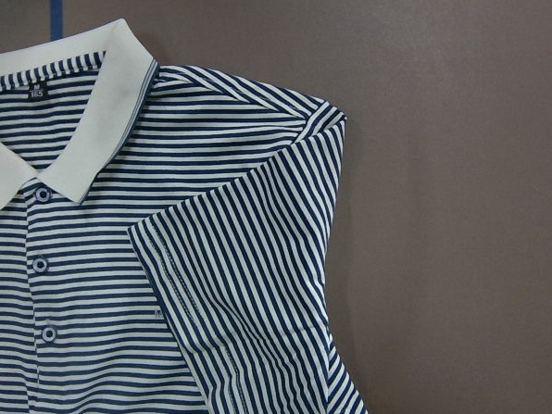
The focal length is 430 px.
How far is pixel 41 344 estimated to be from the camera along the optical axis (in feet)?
0.993

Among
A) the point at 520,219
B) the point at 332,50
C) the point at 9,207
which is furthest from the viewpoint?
the point at 9,207

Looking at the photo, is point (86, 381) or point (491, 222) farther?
point (86, 381)

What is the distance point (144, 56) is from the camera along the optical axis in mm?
297

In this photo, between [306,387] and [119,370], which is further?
[119,370]

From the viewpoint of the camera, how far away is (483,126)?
277 millimetres

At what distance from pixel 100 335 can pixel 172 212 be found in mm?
99

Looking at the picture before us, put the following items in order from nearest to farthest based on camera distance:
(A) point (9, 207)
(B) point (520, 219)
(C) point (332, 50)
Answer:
1. (B) point (520, 219)
2. (C) point (332, 50)
3. (A) point (9, 207)

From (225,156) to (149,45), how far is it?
9.9 cm

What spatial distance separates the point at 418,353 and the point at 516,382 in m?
0.063

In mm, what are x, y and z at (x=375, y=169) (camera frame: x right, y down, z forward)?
(67, -25, 286)

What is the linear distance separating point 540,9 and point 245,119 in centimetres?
20.5

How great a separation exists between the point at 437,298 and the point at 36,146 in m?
0.302

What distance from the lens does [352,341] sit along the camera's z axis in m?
0.283

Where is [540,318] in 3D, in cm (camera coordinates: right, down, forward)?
(16.7, 7.0, 26.7)

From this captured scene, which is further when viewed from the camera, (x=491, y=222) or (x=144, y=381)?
(x=144, y=381)

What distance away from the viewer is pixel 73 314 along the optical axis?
0.301 metres

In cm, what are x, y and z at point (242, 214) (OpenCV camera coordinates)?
(-2.3, 0.5, 29.2)

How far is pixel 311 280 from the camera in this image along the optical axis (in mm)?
274

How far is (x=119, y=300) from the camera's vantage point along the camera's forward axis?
29.9 cm

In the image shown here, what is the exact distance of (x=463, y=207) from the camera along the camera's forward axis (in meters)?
0.276

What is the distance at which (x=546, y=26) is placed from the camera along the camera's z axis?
0.900ft

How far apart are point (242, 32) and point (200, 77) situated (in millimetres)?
44
